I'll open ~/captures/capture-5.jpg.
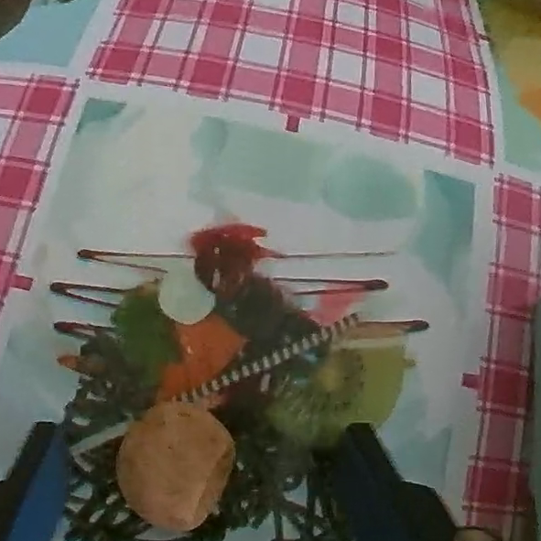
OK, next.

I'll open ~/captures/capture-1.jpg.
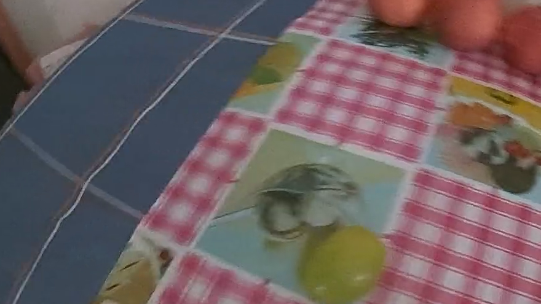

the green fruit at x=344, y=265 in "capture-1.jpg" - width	4.9 centimeters
